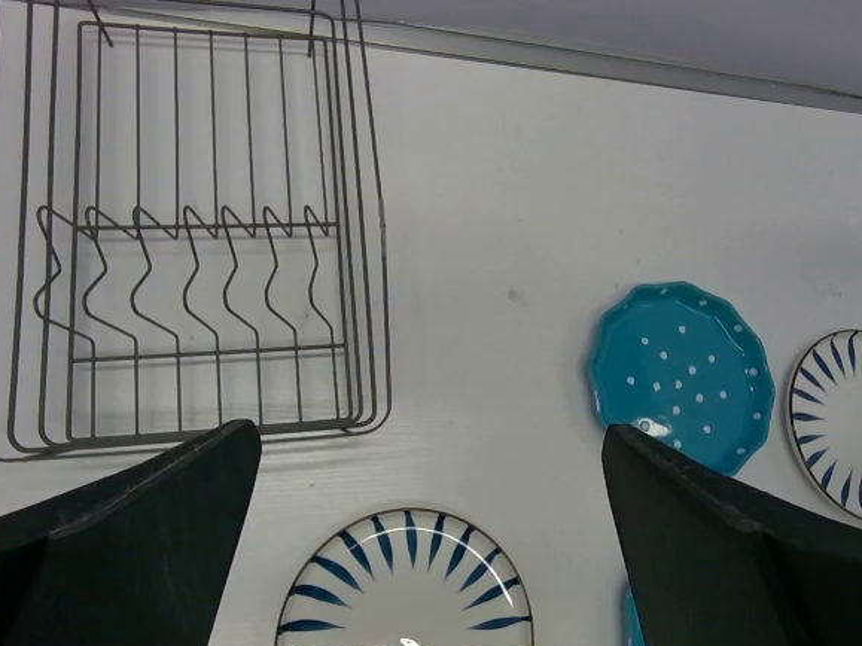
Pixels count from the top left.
For the rack seen at (192, 253) to end up at the striped plate seen at (407, 616), does it shift right or left?
[a] left [b] right
[b]
If the robot picked up the striped plate seen at (407, 616) and carried it over to the rack seen at (192, 253), would it move up or down in the image?
[a] up [b] down
[a]
Is 5 inches of forward travel enough to carry the fingertips beyond the point where they line up with the striped plate seen at (407, 616)?
[a] No [b] Yes
[b]
